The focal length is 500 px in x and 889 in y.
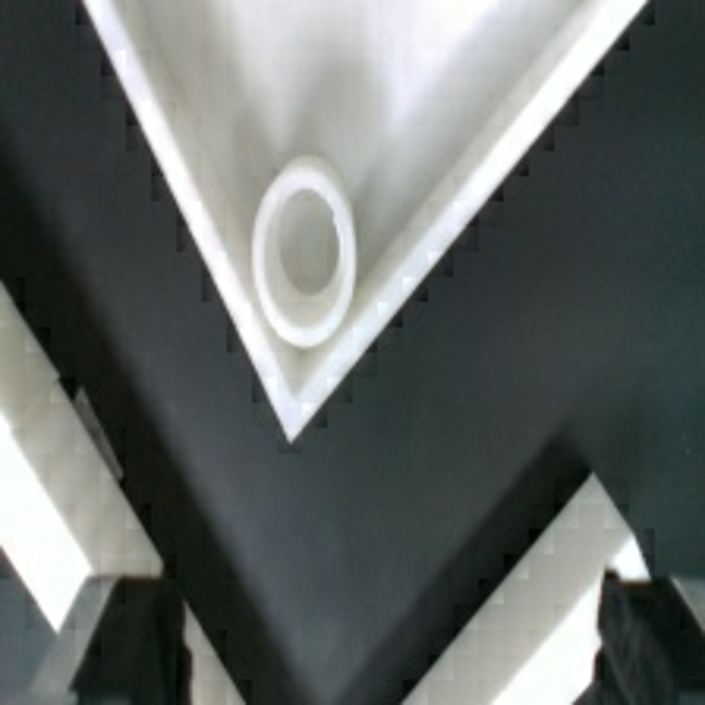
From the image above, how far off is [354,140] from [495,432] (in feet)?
0.30

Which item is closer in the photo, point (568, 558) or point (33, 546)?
point (33, 546)

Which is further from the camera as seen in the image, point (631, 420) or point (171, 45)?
point (631, 420)

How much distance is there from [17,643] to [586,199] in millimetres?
254

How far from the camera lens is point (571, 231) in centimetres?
19.9

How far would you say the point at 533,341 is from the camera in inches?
8.09

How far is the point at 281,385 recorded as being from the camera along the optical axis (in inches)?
7.49

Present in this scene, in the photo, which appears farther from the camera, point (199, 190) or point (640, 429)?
point (640, 429)

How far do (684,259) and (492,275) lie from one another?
3.07 inches

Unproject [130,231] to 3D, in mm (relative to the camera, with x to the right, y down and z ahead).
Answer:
(-87, -25, 192)

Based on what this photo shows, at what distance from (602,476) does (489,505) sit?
5.0 cm

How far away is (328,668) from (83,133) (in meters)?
0.16

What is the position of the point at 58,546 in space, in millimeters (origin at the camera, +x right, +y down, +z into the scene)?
(-103, 39, 172)

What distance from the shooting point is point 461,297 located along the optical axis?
20.1 cm

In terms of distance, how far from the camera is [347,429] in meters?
0.21

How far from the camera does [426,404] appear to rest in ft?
0.68

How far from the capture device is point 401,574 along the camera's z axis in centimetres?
21.9

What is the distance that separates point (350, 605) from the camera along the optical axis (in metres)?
0.22

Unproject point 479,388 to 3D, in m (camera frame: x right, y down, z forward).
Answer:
(0.051, 0.010, 0.207)

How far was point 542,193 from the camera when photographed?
19.6 centimetres

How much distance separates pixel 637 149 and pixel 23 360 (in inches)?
9.30
